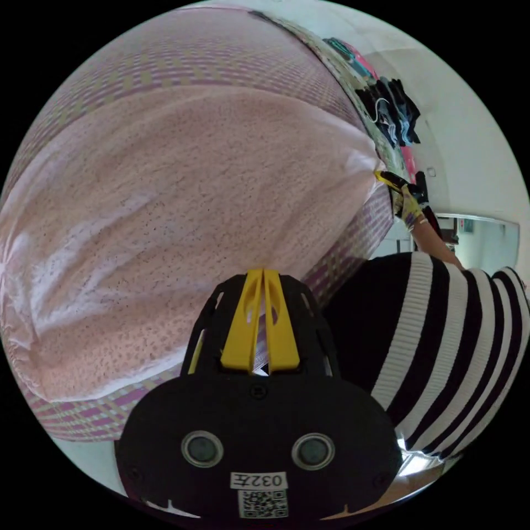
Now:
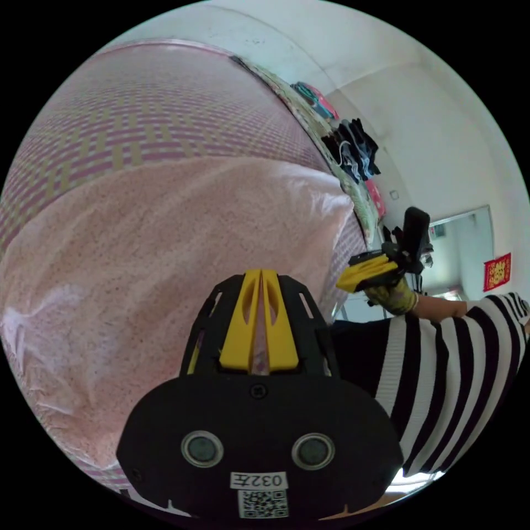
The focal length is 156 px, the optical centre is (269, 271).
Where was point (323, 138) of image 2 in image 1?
[357, 91]
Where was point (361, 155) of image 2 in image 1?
[400, 117]
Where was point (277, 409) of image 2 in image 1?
on the gripper
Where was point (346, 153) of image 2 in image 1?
[383, 110]
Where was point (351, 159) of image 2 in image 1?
[389, 119]
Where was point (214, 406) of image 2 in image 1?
on the gripper
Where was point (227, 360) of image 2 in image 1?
on the gripper
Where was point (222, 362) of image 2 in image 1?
on the gripper
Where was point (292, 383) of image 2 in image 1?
on the gripper
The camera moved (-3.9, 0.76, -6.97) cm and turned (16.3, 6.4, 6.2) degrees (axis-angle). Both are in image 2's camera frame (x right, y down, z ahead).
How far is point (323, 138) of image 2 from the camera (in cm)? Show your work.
Match in image 1: (357, 91)
Lens distortion: too large to triangulate
Depth by eye ≈ 80.1 cm
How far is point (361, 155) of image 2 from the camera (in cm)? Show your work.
Match in image 1: (400, 117)
Lens distortion: too large to triangulate
Depth by eye ≈ 76.3 cm
